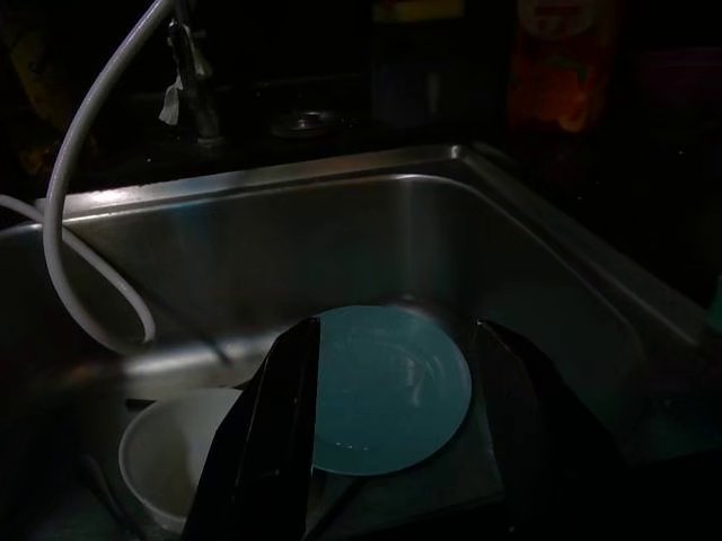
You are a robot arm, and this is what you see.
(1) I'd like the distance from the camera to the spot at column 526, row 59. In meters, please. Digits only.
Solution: 0.428
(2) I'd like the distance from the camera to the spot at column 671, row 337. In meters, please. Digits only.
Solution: 0.233
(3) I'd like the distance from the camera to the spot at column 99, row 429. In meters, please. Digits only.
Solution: 0.450
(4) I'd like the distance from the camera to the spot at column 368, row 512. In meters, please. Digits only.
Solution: 0.365
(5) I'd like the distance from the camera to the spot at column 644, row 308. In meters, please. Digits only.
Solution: 0.253
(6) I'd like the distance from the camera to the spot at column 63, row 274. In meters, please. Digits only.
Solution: 0.316
